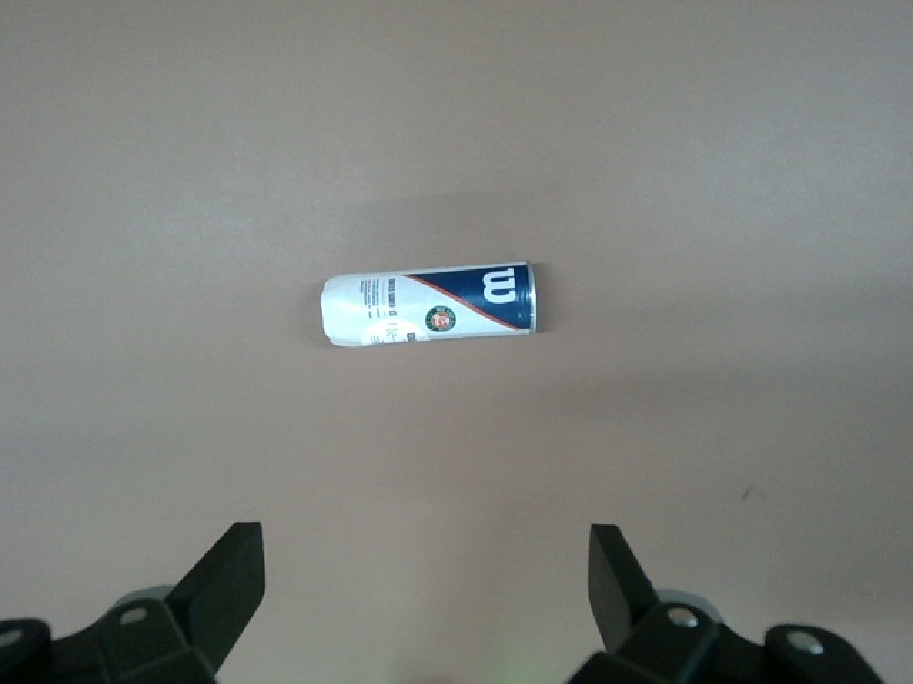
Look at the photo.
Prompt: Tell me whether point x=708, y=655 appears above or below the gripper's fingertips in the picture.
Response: Below

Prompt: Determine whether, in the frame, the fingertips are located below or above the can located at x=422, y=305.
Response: Below

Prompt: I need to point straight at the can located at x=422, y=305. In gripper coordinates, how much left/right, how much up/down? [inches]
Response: Left 1.1 in / up 2.8 in

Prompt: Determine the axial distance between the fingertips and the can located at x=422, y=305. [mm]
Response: Approx. 385 mm

